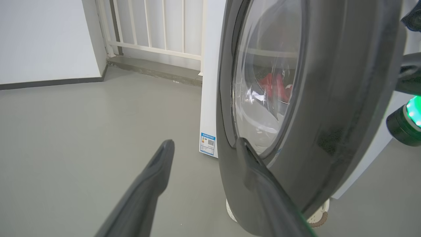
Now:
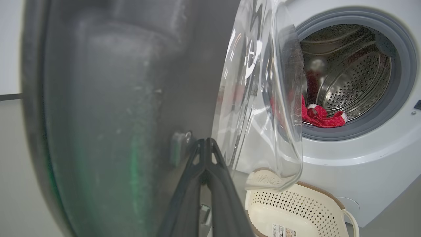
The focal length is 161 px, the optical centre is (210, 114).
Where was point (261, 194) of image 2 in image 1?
hidden
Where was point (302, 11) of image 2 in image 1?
out of view
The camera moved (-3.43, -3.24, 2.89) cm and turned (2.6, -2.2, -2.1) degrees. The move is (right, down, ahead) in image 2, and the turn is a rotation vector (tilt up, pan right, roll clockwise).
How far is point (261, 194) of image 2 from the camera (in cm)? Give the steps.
Same point in image 1: hidden, so can't triangulate
Depth ~ 57.0 cm
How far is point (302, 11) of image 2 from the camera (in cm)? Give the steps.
Same point in image 1: out of view, so can't triangulate
Depth ~ 35.6 cm
